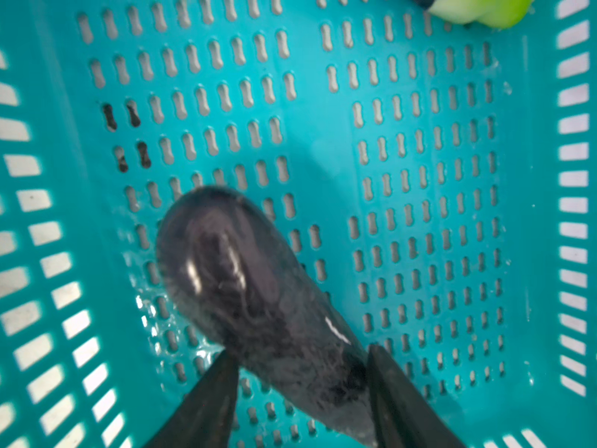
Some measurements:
Compared with the eggplant seen at x=241, y=279, point x=582, y=58 is farther from the lens by 0.9 inches.
Depth comparison of point x=21, y=123 and point x=403, y=345: the farther is point x=403, y=345.
With point x=262, y=370 set to zero depth, the basket seen at x=430, y=174 sits at 1.3 inches.
Measured from the camera, point x=527, y=191 is 4.8 inches away.
